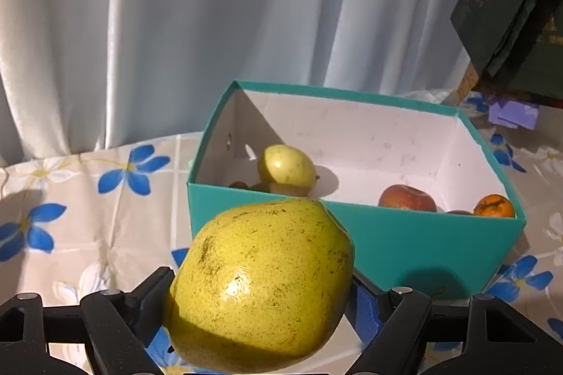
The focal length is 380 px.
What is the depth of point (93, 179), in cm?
45.0
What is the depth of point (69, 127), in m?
0.464
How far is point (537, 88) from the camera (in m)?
0.404
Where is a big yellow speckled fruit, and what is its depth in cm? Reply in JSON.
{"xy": [267, 251], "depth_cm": 10.6}
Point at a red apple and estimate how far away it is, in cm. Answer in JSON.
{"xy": [407, 198], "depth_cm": 35.9}
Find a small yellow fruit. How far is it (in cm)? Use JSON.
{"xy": [287, 165], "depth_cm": 40.0}
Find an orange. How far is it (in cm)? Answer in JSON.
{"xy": [494, 207], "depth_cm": 27.3}
